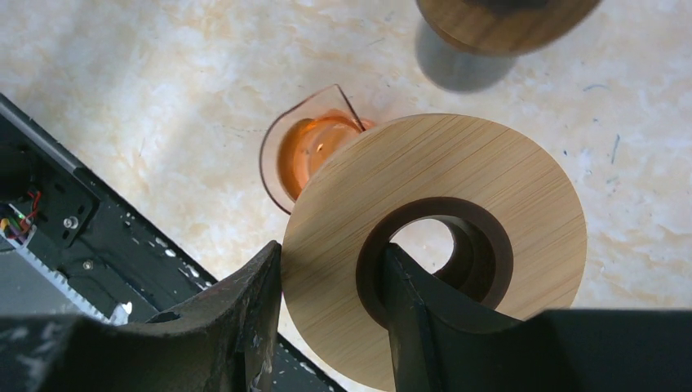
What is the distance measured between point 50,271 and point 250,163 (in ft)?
0.911

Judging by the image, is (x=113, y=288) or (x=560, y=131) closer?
(x=560, y=131)

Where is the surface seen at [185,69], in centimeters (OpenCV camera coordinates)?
(-16.5, -13.2, 36.0)

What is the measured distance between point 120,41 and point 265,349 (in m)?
0.402

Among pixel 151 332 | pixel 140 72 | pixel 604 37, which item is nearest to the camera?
pixel 151 332

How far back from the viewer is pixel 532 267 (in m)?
0.135

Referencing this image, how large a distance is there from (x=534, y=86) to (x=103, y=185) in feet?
1.476

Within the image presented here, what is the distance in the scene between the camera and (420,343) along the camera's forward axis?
8.3 centimetres

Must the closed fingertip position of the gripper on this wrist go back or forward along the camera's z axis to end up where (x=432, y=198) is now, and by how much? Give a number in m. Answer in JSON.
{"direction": "back", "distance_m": 0.021}

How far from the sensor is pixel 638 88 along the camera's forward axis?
0.290 meters

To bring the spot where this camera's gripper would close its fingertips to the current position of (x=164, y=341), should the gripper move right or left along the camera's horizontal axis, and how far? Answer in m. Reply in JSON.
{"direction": "left", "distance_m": 0.020}

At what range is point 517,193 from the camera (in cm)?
12.7

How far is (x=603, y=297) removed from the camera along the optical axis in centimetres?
30.6

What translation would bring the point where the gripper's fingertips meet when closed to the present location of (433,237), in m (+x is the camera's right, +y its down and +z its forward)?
(0.085, 0.016, 0.180)

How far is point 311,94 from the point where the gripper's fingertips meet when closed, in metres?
0.227

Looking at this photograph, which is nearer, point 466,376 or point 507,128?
point 466,376

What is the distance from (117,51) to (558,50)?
0.433m

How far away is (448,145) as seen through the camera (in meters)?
0.123

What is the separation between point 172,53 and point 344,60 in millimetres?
182

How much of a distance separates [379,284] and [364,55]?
252 millimetres

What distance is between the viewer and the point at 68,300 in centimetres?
40.1

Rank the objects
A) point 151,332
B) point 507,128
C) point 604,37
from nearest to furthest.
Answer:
point 151,332 → point 507,128 → point 604,37

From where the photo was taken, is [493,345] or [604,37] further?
[604,37]

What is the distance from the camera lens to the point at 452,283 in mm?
153

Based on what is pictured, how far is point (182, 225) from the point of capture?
374 mm

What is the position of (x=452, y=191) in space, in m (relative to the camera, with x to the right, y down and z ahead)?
(0.038, -0.002, 0.127)

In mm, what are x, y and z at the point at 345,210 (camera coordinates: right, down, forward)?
(0, 4, 130)
